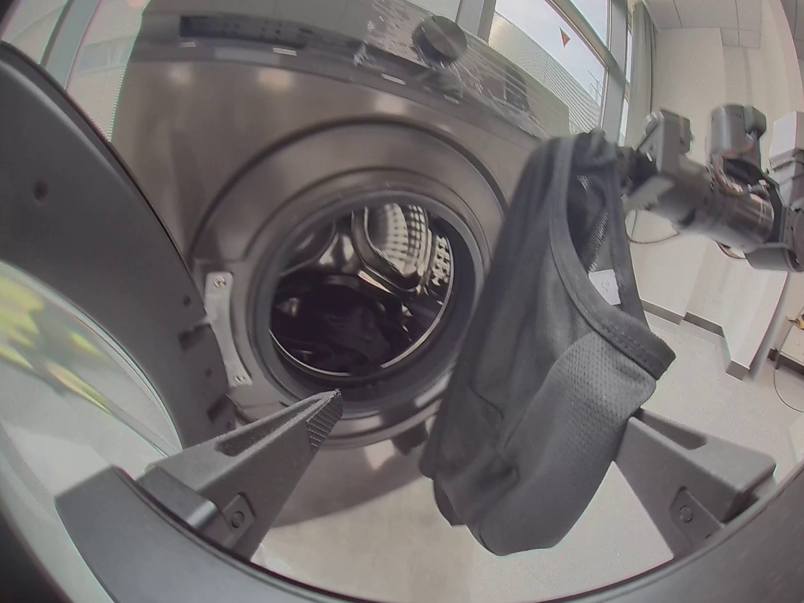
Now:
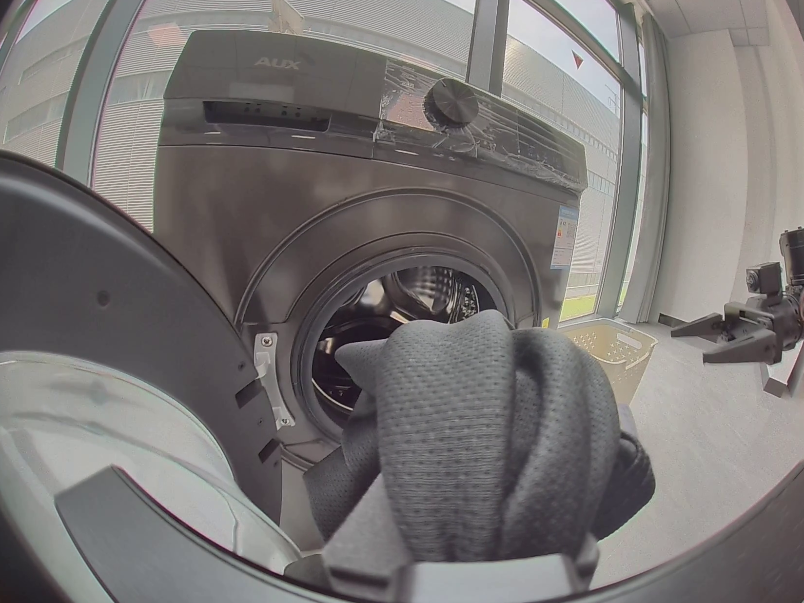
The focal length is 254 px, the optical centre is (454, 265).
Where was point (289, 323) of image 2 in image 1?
[246, 262]
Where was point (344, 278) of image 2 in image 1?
[310, 210]
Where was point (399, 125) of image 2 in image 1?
[384, 52]
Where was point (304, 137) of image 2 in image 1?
[283, 52]
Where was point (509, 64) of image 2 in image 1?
[493, 39]
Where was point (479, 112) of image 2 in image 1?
[467, 52]
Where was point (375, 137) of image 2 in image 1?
[357, 61]
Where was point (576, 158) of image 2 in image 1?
[561, 117]
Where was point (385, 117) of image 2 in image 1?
[370, 42]
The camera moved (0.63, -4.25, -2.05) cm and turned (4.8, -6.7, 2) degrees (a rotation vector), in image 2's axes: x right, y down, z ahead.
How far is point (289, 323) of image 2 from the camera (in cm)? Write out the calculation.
Same point in image 1: (246, 262)
Lens distortion: too large to triangulate
Depth ≈ 23.9 cm
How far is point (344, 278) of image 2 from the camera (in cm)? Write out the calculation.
Same point in image 1: (310, 210)
Lens distortion: too large to triangulate
Depth ≈ 26.0 cm
